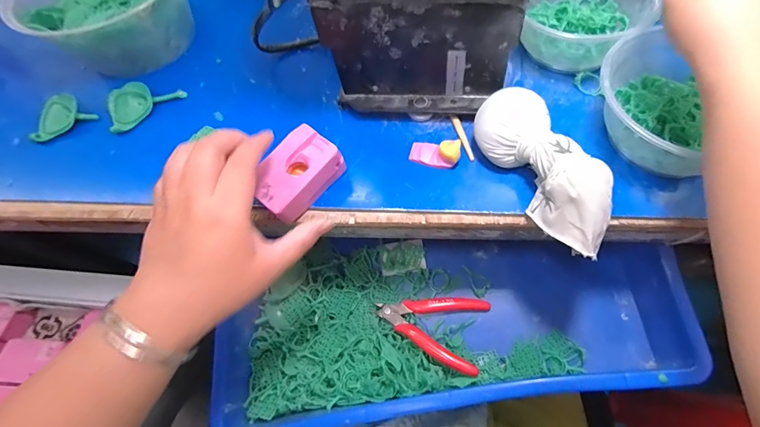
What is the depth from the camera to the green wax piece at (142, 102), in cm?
38.4
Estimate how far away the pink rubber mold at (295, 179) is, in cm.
31.6
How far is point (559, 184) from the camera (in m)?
0.28
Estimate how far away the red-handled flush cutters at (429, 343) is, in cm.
40.0
